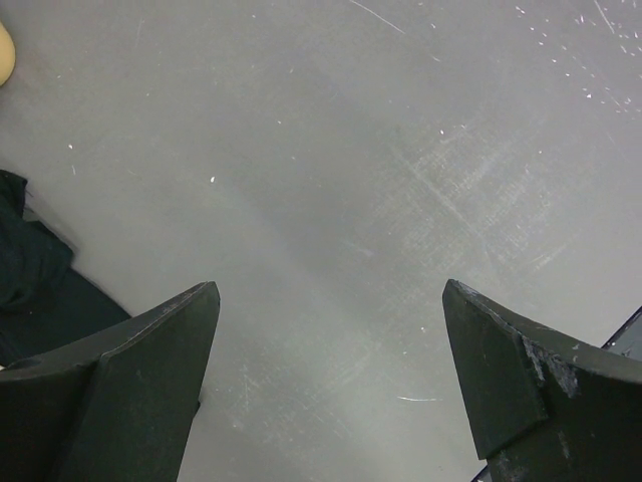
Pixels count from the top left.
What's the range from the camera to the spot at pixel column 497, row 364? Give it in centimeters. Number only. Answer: 10.0
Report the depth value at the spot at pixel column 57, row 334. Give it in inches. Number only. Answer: 10.6
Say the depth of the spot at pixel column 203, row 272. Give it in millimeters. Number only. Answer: 280
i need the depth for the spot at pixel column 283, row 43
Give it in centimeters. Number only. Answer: 28.3
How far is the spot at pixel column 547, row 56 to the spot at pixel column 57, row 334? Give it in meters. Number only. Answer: 0.401
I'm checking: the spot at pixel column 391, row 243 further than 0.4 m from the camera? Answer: no
